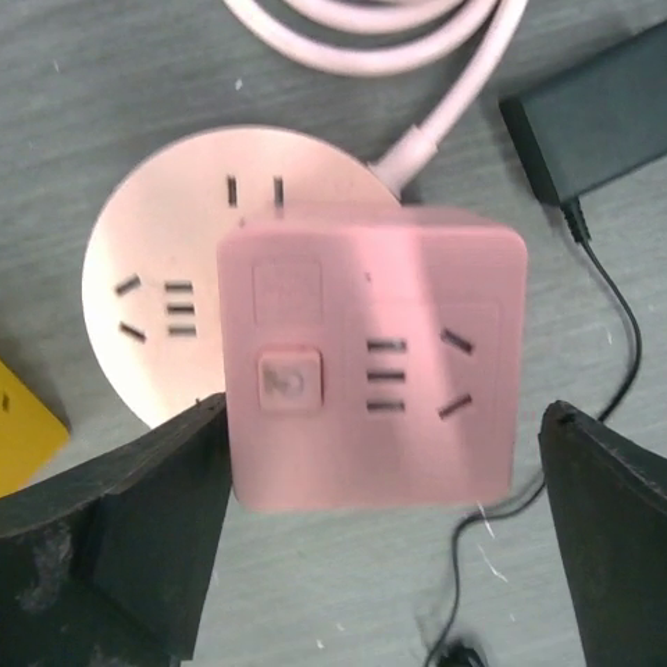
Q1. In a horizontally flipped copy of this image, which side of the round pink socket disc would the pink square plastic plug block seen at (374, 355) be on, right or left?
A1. Left.

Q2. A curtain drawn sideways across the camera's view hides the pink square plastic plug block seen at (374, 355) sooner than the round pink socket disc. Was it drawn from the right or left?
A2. Right.

